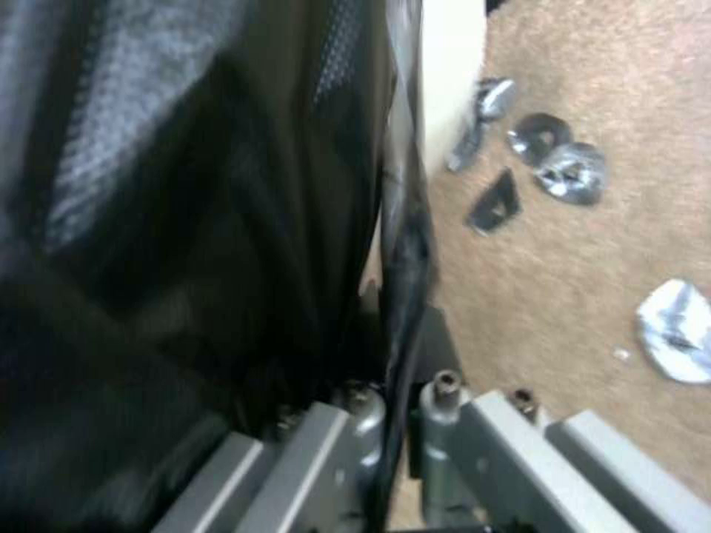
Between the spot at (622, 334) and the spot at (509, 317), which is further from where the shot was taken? the spot at (509, 317)
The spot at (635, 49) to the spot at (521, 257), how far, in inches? about 7.4 inches
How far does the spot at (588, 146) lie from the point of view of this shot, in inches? about 13.9 inches
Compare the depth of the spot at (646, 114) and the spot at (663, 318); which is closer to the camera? the spot at (663, 318)
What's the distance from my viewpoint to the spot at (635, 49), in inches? about 13.8 inches
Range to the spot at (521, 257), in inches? about 14.2 inches
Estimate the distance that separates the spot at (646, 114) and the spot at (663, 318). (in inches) about 5.8 inches
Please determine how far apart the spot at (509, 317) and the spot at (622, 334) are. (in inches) about 3.6 inches
